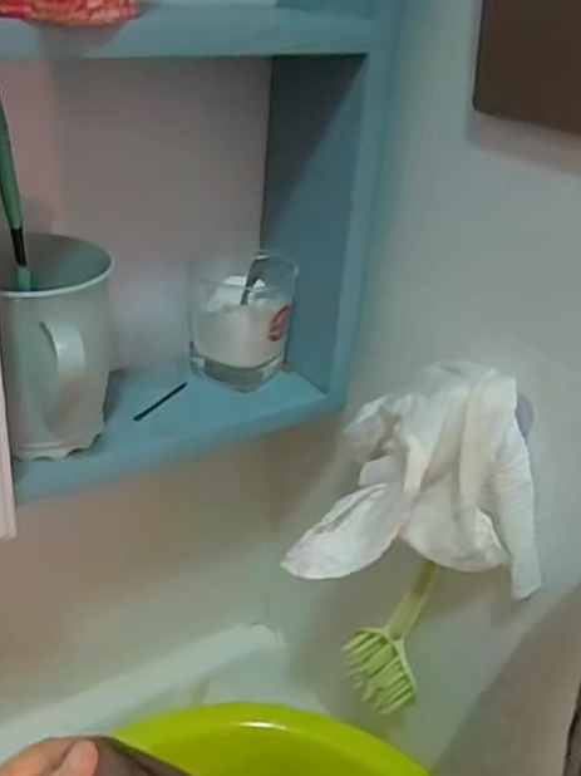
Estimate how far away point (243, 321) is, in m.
0.461
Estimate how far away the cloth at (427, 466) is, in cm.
42.7
